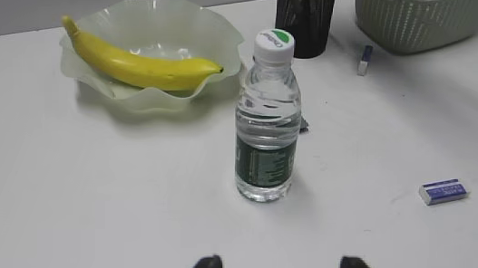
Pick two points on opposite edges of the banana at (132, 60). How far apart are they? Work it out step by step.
Actual span: about 15.9 cm
Opposite edges: (71, 42), (201, 82)
Apparent span = sqrt((201 - 71)^2 + (82 - 42)^2) = 136 px
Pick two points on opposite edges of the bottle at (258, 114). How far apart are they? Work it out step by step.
Actual span: about 5.6 cm
Opposite edges: (236, 114), (300, 115)
Apparent span = sqrt((300 - 236)^2 + (115 - 114)^2) = 64 px
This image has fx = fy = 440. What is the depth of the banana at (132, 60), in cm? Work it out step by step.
Distance from the camera = focal length * actual span / apparent span = 440 * 15.9 / 136 = 51.4 cm
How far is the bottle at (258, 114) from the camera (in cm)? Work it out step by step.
Distance from the camera = focal length * actual span / apparent span = 440 * 5.6 / 64 = 38.5 cm
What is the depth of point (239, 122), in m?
0.392
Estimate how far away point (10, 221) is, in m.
0.418
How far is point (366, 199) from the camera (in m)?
0.464
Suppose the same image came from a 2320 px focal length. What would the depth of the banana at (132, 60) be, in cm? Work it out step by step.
Distance from the camera = focal length * actual span / apparent span = 2320 * 15.9 / 136 = 271.2 cm
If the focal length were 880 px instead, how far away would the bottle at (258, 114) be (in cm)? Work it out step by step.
Distance from the camera = focal length * actual span / apparent span = 880 * 5.6 / 64 = 77.0 cm
